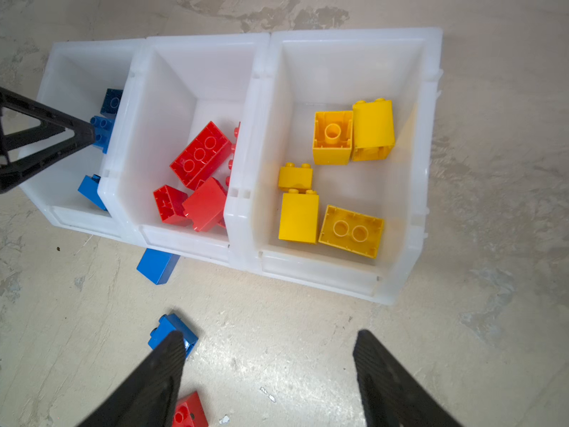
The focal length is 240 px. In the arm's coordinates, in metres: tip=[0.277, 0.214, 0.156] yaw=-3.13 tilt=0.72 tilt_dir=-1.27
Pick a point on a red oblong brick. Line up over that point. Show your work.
Red oblong brick: pixel (201, 155)
Where the gripper would land: (304, 300)
Error right in the image ≈ -0.102 m
Error up in the image ≈ 0.140 m
Image right, in the arm's axes = (cos(yaw), sin(yaw)) = (cos(-3.13), sin(-3.13)) = (-1.000, -0.012)
Image up, in the arm's axes = (-sin(yaw), cos(yaw)) = (0.012, -1.000)
Move = error right · image right + error up · image up = -0.102 · (-1.000, -0.012) + 0.140 · (0.012, -1.000) = (0.104, -0.139) m
Target = tip + move = (0.277, 0.214) + (0.104, -0.139) = (0.381, 0.075) m
Length of the move = √(0.104² + (-0.139)²) = 0.174 m
Lined up to begin with (within 0.02 m)? 0.174 ≥ 0.02, so no
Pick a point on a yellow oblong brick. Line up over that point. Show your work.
Yellow oblong brick: pixel (351, 230)
Where the gripper would land: (304, 300)
Error right in the image ≈ 0.046 m
Error up in the image ≈ 0.057 m
Image right, in the arm's axes = (cos(yaw), sin(yaw)) = (cos(-3.13), sin(-3.13)) = (-1.000, -0.012)
Image up, in the arm's axes = (-sin(yaw), cos(yaw)) = (0.012, -1.000)
Move = error right · image right + error up · image up = 0.046 · (-1.000, -0.012) + 0.057 · (0.012, -1.000) = (-0.045, -0.058) m
Target = tip + move = (0.277, 0.214) + (-0.045, -0.058) = (0.232, 0.156) m
Length of the move = √((-0.045)² + (-0.058)²) = 0.073 m
Lined up to begin with (within 0.02 m)? 0.073 ≥ 0.02, so no
